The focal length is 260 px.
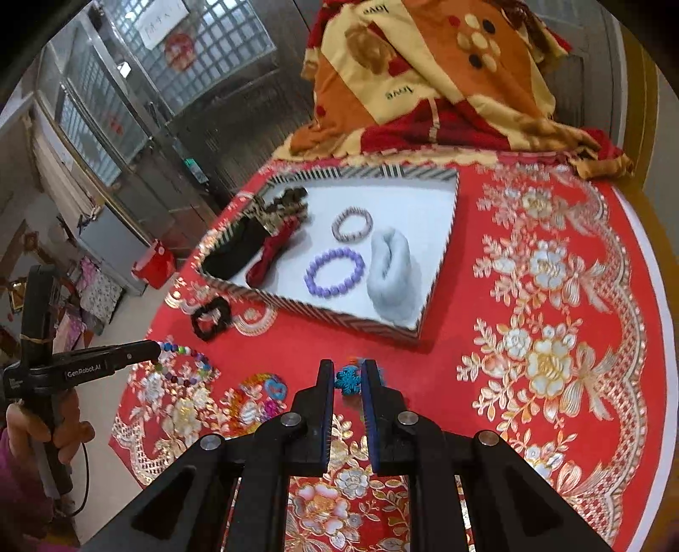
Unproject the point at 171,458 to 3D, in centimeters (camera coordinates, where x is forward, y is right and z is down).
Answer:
(23.4, -21.7, 20.1)

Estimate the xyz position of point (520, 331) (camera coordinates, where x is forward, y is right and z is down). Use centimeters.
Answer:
(19.3, 15.9, 2.8)

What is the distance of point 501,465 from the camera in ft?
0.171

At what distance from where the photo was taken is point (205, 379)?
281mm

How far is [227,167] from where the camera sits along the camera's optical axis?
1.005 metres

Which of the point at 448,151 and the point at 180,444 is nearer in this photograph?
the point at 180,444

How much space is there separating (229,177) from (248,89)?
0.510 m

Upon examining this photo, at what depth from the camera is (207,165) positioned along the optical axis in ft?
3.335

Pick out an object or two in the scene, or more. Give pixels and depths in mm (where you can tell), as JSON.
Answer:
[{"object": "teal bead string", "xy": [347, 379]}, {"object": "striped tray", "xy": [424, 212], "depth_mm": 303}]

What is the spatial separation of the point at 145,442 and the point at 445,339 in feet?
1.373

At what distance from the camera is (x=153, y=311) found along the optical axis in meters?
1.896

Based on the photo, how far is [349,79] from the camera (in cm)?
40.7

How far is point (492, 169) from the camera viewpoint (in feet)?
1.032

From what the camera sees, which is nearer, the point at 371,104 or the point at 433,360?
the point at 433,360

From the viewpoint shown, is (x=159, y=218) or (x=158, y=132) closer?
(x=158, y=132)

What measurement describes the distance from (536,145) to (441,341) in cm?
38.3

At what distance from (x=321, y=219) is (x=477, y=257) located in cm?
21.8

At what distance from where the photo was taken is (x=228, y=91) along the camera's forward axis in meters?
0.635
